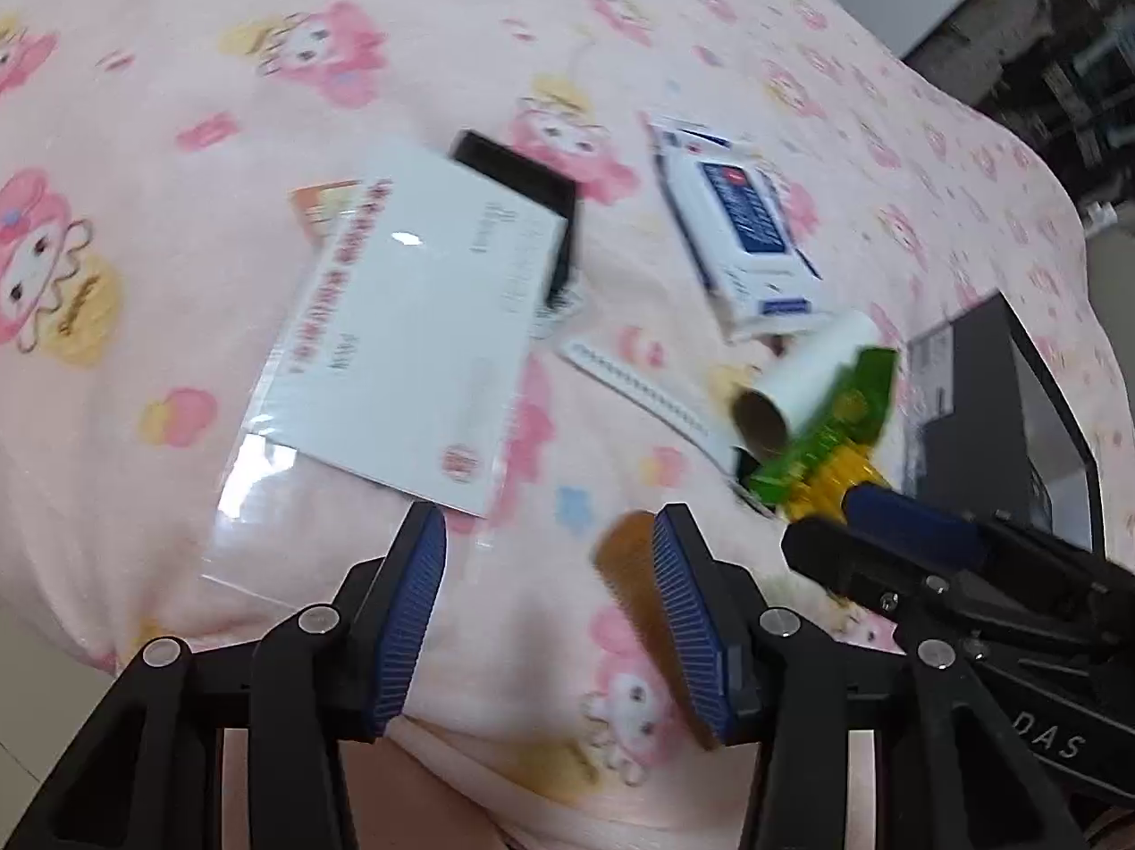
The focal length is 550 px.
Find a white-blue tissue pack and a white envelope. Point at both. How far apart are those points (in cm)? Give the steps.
White-blue tissue pack: at (762, 287), depth ≈ 29.5 cm
White envelope: at (395, 369), depth ≈ 18.8 cm
Difference in the image plane ≈ 18.4 cm
Depth difference = 29.5 - 18.8 = 10.7 cm
Total distance = √(difference in the image plane² + depth difference²) = √(18.4² + 10.7²) = 21.3 cm
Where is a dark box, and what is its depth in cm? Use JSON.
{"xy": [991, 429], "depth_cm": 27.7}
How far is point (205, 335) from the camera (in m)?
0.164
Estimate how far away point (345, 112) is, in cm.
22.8
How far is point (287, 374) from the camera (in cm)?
17.1
